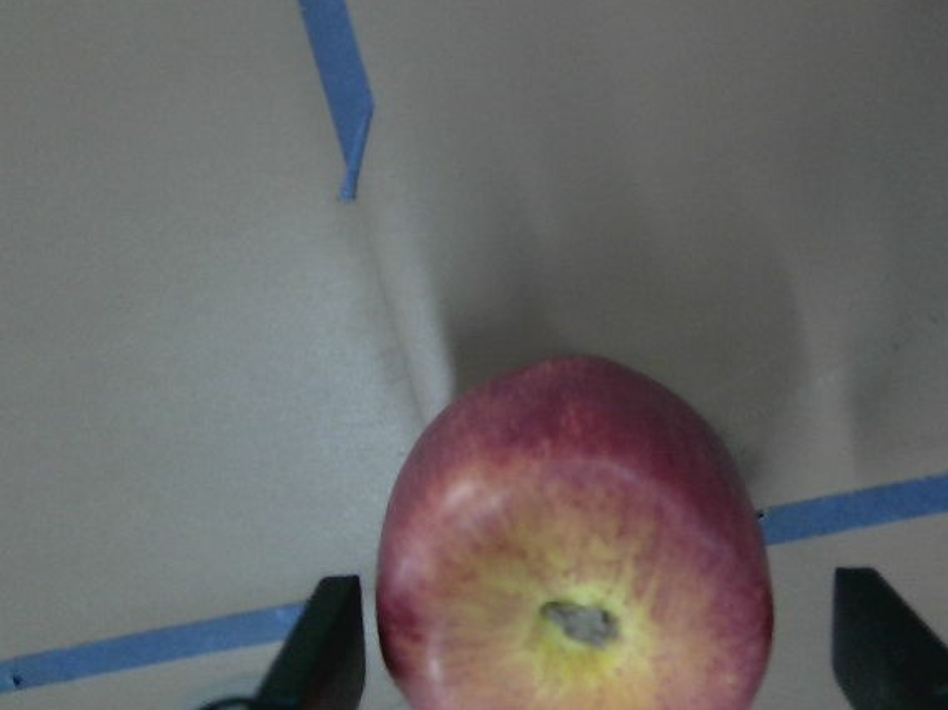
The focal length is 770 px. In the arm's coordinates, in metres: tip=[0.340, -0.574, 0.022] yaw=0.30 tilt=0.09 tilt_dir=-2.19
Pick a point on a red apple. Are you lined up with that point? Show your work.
Red apple: at (574, 551)
Going straight down, the gripper lands at: (593, 591)
Gap right in the picture ≈ -0.002 m
Gap up in the picture ≈ 0.026 m
Picture right, in the arm's axes = (cos(yaw), sin(yaw)) = (cos(0.30), sin(0.30)) = (0.955, 0.296)
Picture up, in the arm's axes = (-sin(yaw), cos(yaw)) = (-0.296, 0.955)
Move = gap right × picture right + gap up × picture up = -0.002 × (0.955, 0.296) + 0.026 × (-0.296, 0.955) = (-0.010, 0.024) m
New position = tip + move = (0.340, -0.574) + (-0.010, 0.024) = (0.330, -0.550) m
Distance to move = √((-0.010)² + 0.024²) = 0.026 m
Lined up (within 0.02 m)? 0.026 ≥ 0.02, so no
